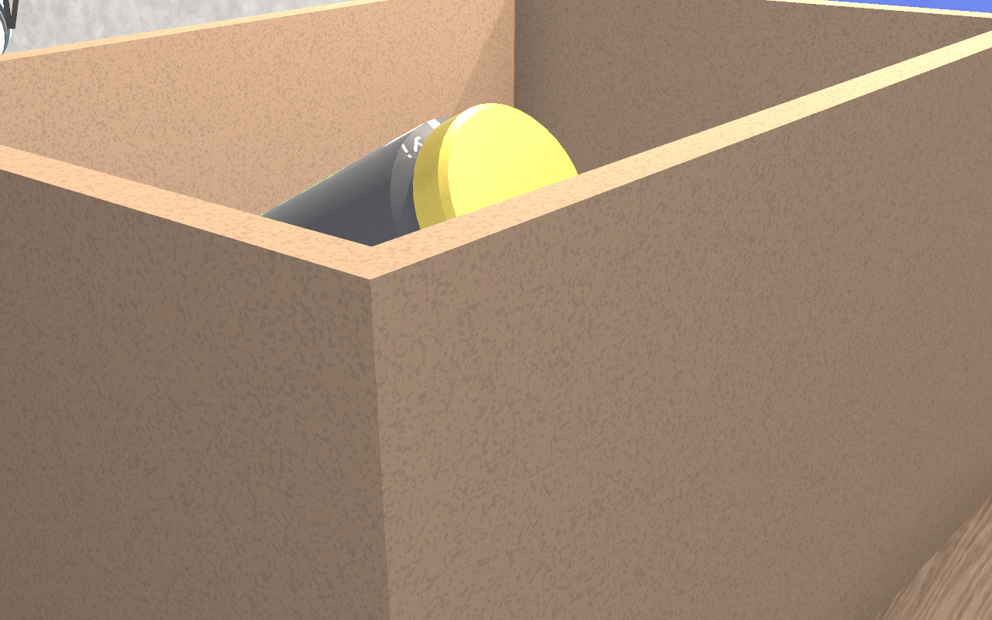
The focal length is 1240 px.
Prompt: Compute the depth of the point at x=323, y=359 in camera coordinates.
A) 25.0 cm
B) 54.1 cm
Response: A) 25.0 cm

Prompt: Compute the depth of the point at x=481, y=328 in camera coordinates.
A) 26.3 cm
B) 14.7 cm
Response: A) 26.3 cm

Prompt: Compute the depth of the point at x=33, y=148 in camera coordinates.
A) 78.8 cm
B) 48.6 cm
Response: B) 48.6 cm

Prompt: Compute the depth of the point at x=827, y=512 in camera coordinates.
A) 152.7 cm
B) 43.5 cm
C) 81.5 cm
D) 286.0 cm
Response: B) 43.5 cm

Prompt: Compute the depth of the point at x=47, y=29 in camera coordinates.
A) 475.6 cm
B) 125.4 cm
C) 244.2 cm
Response: A) 475.6 cm

Prompt: Compute the depth of the point at x=169, y=5 in camera coordinates.
A) 430.3 cm
B) 4559.2 cm
C) 945.1 cm
D) 2075.8 cm
Response: A) 430.3 cm

Prompt: In this picture, how far from the camera is the point at x=156, y=247?
A) 15.7 cm
B) 27.9 cm
C) 49.5 cm
Response: B) 27.9 cm

Prompt: Determine the distance from the point at x=156, y=247 to the point at x=323, y=359.
A) 3.3 cm
B) 5.6 cm
C) 9.2 cm
Response: B) 5.6 cm

